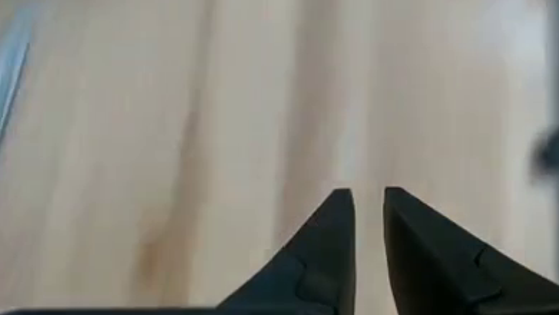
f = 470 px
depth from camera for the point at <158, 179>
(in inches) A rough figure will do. 8 inches.
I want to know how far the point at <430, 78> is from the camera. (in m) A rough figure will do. 0.26 metres.
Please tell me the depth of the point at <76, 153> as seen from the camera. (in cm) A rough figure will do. 20 centimetres.
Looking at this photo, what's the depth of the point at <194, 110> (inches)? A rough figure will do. 9 inches.
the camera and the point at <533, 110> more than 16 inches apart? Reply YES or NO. NO.
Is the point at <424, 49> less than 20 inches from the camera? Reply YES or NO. YES.
